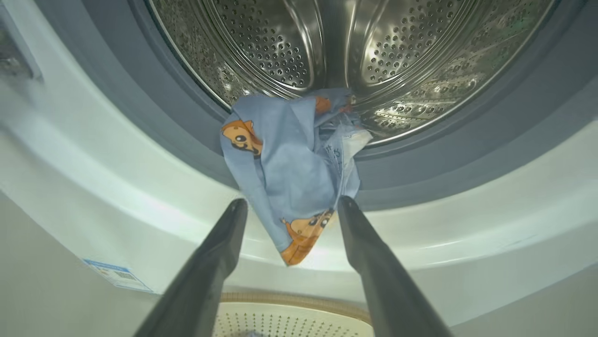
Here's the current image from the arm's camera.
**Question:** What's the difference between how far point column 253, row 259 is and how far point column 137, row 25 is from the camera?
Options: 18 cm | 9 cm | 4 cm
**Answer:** 9 cm

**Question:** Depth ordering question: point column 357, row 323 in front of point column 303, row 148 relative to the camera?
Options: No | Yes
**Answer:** No

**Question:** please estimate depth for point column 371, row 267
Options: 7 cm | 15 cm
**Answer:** 7 cm

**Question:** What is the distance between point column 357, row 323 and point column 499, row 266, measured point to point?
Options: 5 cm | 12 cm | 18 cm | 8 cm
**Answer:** 18 cm

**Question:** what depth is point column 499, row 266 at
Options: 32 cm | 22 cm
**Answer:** 22 cm

